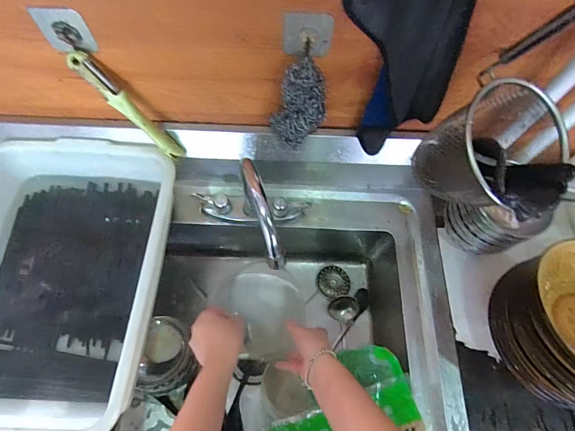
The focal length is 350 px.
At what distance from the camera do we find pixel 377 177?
65.8cm

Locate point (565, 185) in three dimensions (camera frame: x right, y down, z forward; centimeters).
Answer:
(27.0, -2.9, 34.3)

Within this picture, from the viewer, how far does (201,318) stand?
518 millimetres

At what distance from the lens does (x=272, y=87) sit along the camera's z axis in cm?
50.5

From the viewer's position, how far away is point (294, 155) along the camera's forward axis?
57.5 cm

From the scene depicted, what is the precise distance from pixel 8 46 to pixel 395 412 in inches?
27.60

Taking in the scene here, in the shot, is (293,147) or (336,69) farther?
(293,147)

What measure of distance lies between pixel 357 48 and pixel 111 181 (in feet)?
1.507

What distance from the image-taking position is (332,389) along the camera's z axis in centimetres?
43.2

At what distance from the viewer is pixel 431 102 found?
0.414 metres

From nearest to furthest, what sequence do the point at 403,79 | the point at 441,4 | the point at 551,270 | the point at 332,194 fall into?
1. the point at 441,4
2. the point at 403,79
3. the point at 551,270
4. the point at 332,194

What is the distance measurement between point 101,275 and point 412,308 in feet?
1.636

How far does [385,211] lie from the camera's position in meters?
0.646

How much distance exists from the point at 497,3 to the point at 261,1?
265 millimetres

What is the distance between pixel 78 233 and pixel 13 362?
20.1 centimetres

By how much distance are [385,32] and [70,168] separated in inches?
20.35

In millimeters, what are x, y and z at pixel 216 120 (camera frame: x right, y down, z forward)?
(-112, -149, 554)

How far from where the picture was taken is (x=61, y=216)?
1.945 feet

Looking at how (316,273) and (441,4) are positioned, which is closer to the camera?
(441,4)

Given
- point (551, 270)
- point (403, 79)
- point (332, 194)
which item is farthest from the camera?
point (332, 194)

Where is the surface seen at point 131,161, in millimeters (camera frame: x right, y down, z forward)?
(-247, -85, 560)

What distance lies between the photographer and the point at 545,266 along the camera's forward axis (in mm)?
450

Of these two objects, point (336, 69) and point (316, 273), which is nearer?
point (336, 69)
